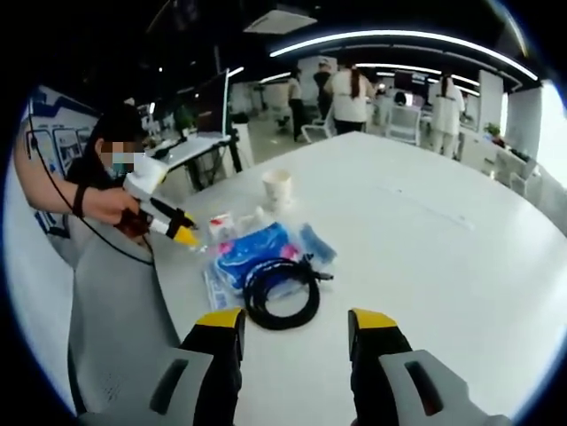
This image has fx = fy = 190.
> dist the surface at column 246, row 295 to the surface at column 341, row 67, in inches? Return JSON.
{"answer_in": 93}
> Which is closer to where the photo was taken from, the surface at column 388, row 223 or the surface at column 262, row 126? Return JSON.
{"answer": "surface at column 388, row 223"}
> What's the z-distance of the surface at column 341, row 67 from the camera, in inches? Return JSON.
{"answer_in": 61}
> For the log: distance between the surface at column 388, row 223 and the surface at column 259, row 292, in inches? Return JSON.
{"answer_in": 11}
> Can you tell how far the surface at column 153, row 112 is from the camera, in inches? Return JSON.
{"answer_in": 100}
